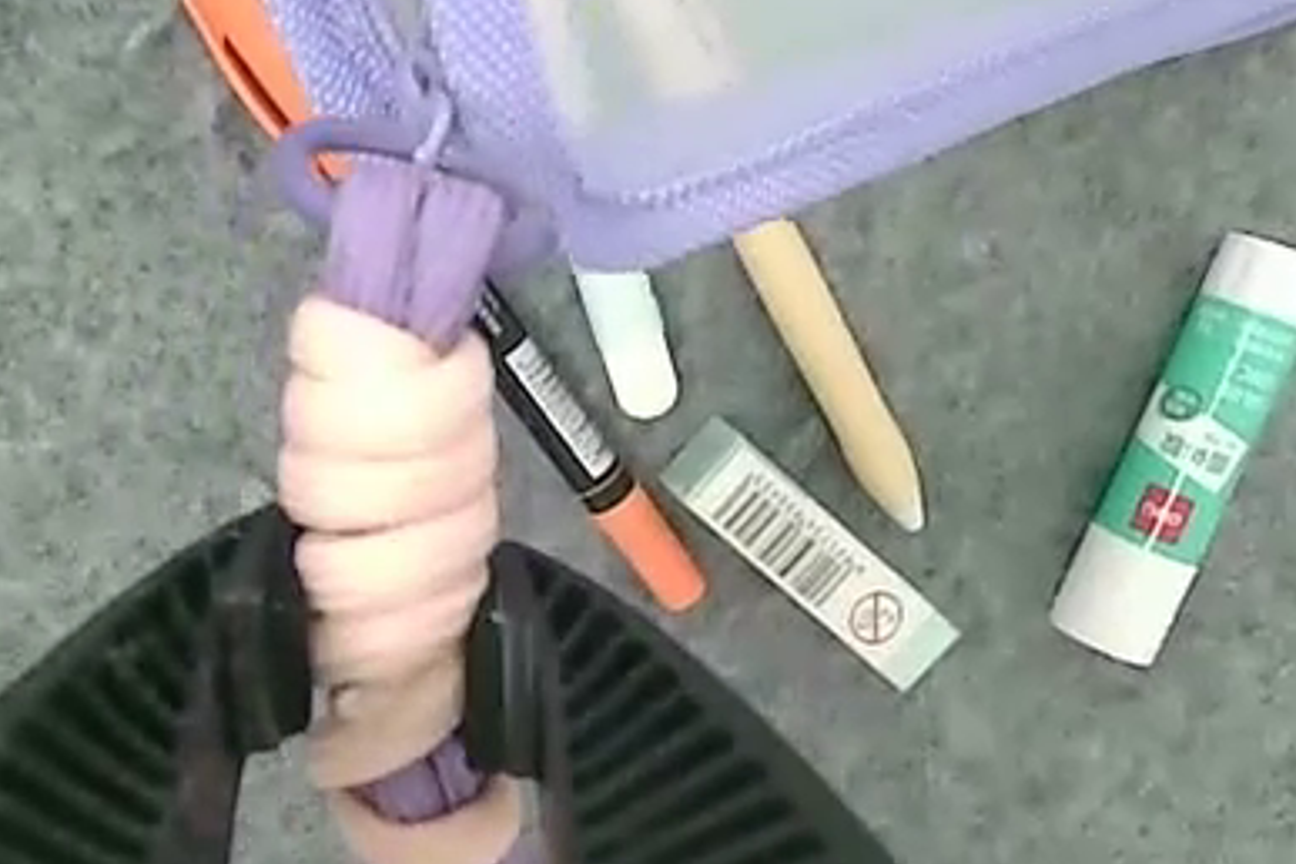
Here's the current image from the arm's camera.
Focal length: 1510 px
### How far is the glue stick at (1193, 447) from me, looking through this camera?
0.278 m.

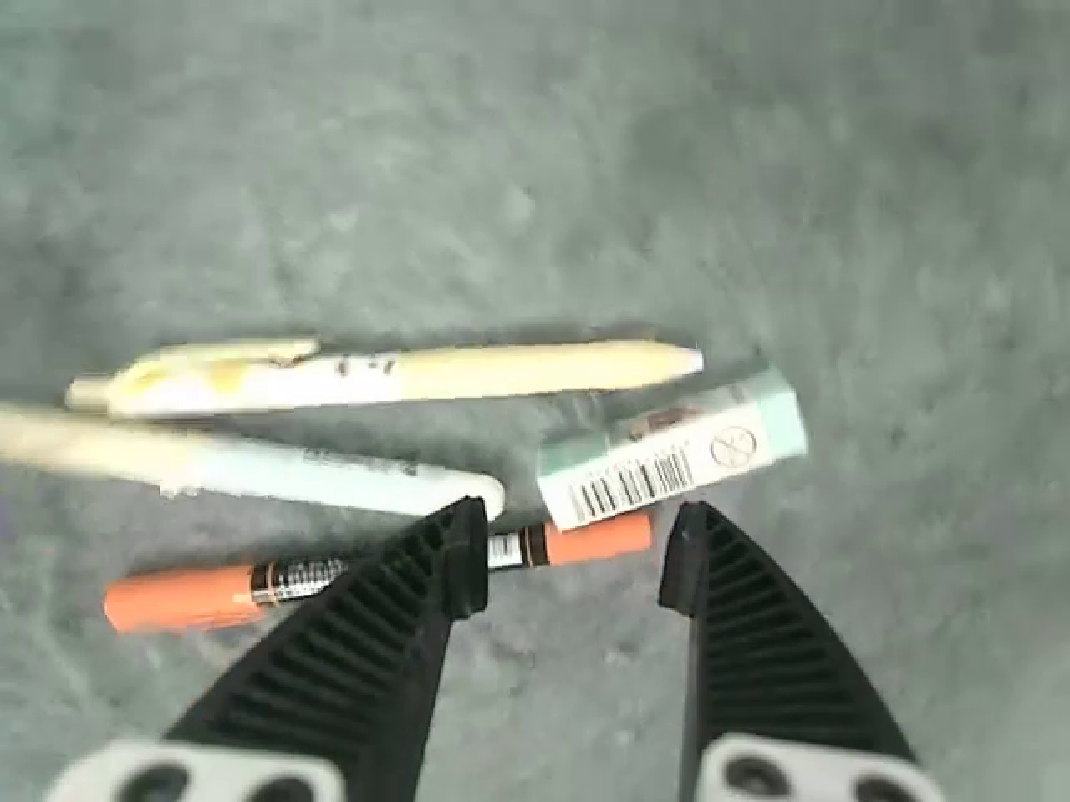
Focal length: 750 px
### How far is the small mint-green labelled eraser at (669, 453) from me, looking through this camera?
0.170 m.

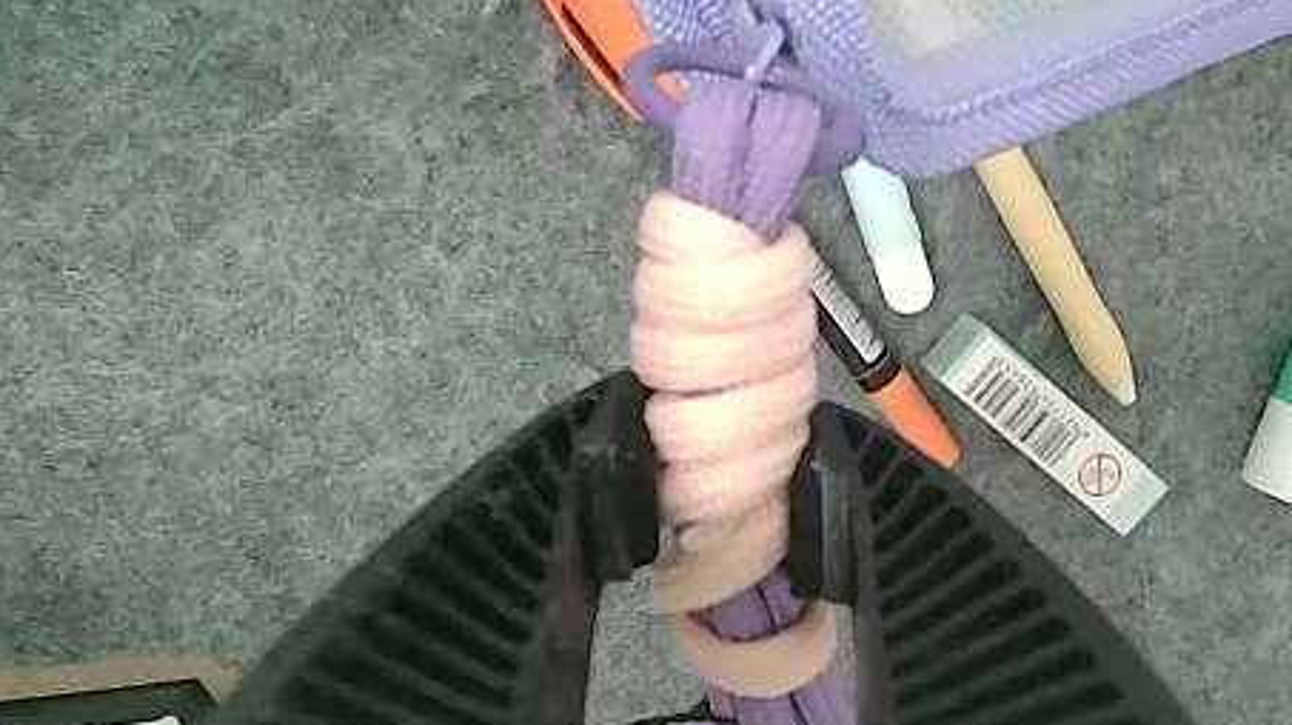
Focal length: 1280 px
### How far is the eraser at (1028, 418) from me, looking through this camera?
0.279 m.

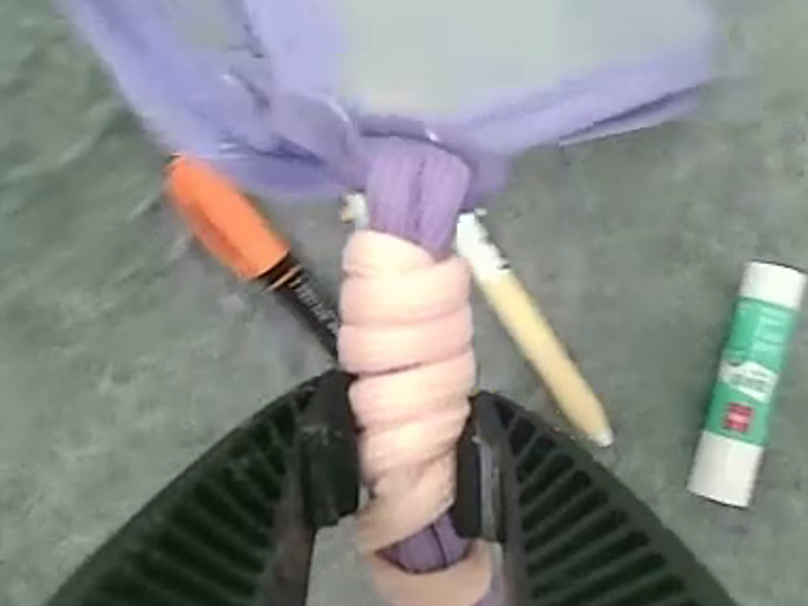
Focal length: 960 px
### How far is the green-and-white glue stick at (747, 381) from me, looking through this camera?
0.322 m.

